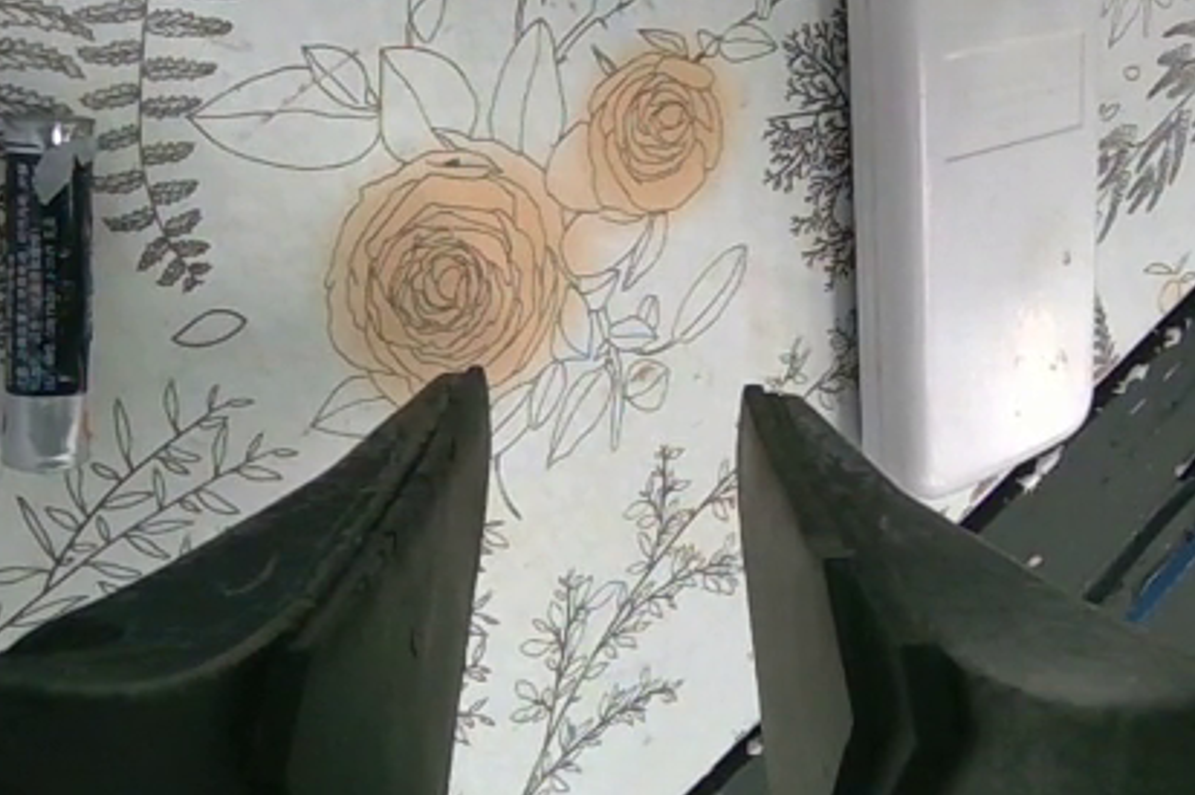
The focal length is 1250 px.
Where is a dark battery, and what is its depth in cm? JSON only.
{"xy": [44, 143], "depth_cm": 14.0}
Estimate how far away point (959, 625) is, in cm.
7.7
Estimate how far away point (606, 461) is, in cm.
20.6
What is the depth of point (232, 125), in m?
0.161
